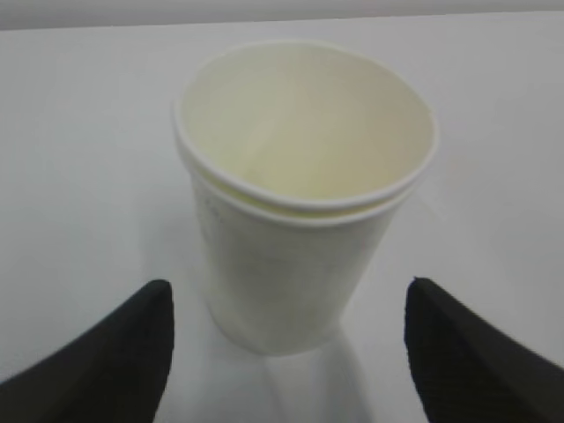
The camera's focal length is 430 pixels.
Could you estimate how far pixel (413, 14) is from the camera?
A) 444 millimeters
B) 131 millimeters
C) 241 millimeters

A

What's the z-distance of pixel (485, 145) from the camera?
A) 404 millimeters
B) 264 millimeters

B

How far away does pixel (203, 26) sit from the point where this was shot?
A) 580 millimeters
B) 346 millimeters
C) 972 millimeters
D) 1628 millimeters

B

